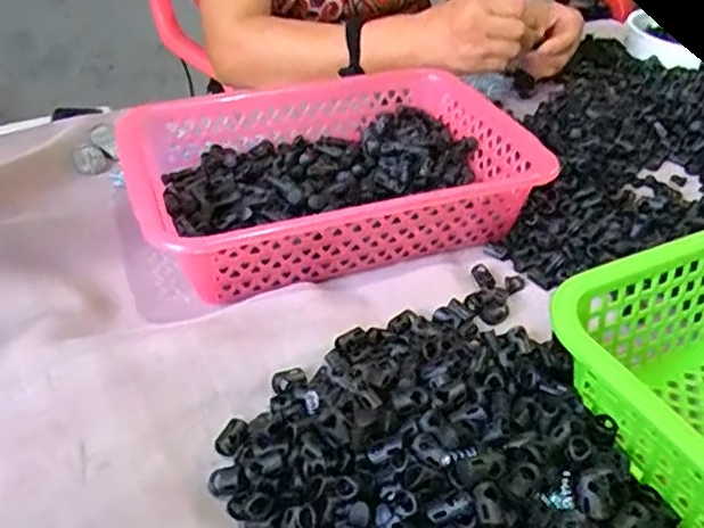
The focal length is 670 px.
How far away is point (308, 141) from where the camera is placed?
0.61m

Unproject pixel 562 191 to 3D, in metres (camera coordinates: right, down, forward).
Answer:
(0.175, -0.060, 0.557)

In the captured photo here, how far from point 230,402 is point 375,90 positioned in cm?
36.1

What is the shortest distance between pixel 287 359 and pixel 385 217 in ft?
0.41

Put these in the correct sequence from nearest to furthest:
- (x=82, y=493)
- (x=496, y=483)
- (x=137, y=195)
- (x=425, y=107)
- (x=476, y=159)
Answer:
1. (x=496, y=483)
2. (x=82, y=493)
3. (x=137, y=195)
4. (x=476, y=159)
5. (x=425, y=107)

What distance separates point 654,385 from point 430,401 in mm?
159

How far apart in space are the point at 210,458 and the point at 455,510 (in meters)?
0.14

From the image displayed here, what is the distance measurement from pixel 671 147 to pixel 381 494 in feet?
1.74

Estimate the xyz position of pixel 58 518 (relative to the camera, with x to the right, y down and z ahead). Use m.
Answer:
(-0.144, 0.125, 0.328)

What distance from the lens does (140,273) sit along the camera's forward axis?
49.8cm

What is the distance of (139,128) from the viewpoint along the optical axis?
1.756 feet

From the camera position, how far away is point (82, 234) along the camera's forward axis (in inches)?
20.48

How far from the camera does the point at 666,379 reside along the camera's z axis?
0.42 m

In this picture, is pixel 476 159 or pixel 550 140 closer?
pixel 476 159

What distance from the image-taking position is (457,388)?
0.36 meters

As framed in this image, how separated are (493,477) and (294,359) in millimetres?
153

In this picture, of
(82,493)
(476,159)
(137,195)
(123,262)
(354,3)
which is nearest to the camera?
(82,493)

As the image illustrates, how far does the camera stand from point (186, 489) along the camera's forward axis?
0.35 m

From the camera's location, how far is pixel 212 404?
15.18 inches

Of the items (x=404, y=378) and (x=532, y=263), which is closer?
(x=404, y=378)

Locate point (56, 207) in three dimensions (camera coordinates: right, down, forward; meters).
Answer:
(-0.244, -0.047, 0.552)

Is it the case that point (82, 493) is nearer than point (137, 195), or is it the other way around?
point (82, 493)

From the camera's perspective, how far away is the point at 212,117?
0.58 metres
